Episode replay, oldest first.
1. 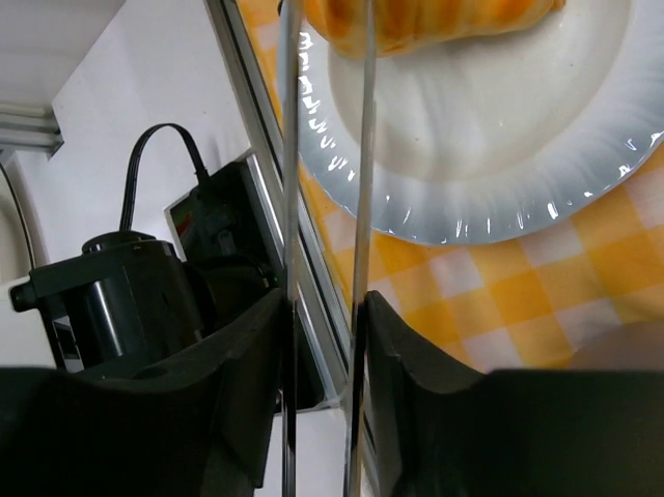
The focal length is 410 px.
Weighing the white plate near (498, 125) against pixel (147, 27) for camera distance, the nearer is the white plate near (498, 125).
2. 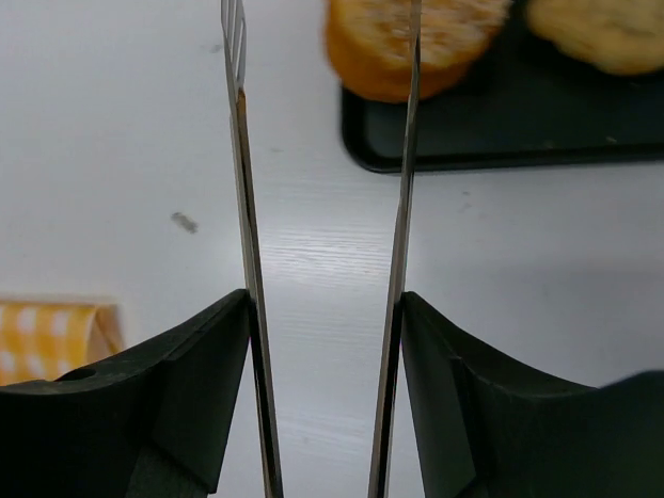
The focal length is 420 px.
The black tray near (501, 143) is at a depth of 0.311 m.
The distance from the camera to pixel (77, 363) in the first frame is 0.191 m.
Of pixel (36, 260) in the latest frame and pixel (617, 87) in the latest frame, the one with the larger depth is pixel (36, 260) in the latest frame.
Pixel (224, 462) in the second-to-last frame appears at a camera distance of 0.074 m.
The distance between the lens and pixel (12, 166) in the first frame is 0.545 m.
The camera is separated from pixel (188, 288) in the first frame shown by 0.228 m.
